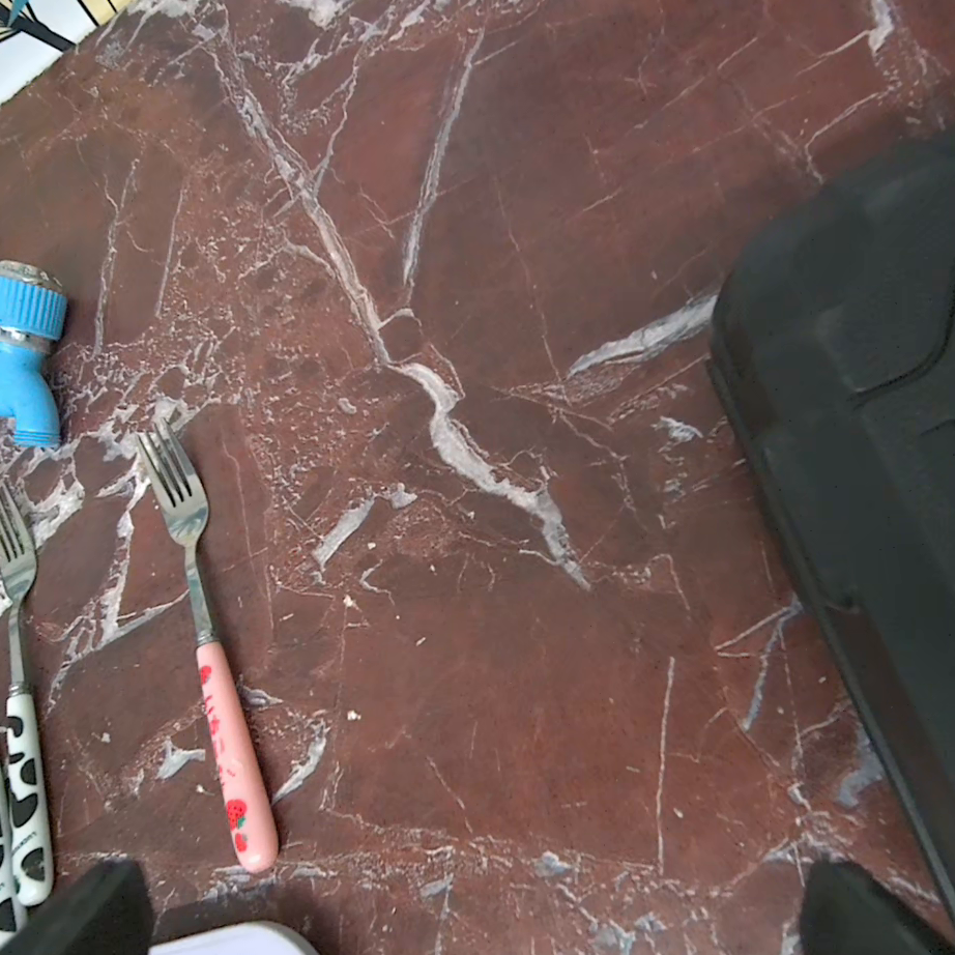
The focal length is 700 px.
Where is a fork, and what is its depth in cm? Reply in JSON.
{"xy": [164, 460], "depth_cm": 31.9}
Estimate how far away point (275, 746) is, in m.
0.27
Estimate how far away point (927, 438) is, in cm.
14.2
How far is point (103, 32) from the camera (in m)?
0.41
